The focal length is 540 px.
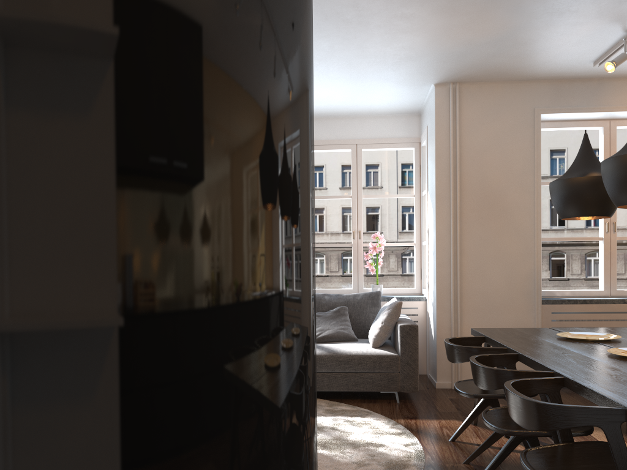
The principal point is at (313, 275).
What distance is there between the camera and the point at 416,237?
592cm

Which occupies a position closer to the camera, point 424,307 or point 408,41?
point 408,41

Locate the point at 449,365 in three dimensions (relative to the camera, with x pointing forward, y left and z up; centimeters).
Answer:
(498, -125, -83)

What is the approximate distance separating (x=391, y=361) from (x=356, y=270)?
5.64 feet

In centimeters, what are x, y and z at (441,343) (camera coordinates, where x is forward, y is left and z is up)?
(498, -118, -63)

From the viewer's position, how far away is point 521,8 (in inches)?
138

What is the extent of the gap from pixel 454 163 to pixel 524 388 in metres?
3.17

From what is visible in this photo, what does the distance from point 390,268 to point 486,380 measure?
5662 centimetres

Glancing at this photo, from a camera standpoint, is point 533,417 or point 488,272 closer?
point 533,417

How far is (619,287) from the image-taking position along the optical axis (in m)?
46.4

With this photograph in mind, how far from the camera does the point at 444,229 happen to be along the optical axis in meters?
4.96

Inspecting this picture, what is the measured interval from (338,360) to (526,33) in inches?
112

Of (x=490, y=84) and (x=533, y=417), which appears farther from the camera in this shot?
(x=490, y=84)

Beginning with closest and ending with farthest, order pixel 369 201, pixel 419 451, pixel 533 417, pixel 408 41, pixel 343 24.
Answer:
pixel 533 417 < pixel 419 451 < pixel 343 24 < pixel 408 41 < pixel 369 201

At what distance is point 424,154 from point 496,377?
1320 centimetres

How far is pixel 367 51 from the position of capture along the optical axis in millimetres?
4164

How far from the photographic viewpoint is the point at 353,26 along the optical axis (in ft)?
12.3

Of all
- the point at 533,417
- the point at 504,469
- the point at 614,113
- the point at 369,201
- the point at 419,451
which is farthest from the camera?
the point at 369,201

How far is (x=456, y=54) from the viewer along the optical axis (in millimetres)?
4257

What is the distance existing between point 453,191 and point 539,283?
1137mm

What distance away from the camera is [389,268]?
192ft

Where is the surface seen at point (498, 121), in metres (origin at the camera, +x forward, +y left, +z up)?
(4.92, -1.68, 1.40)

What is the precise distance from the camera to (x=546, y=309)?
491 cm
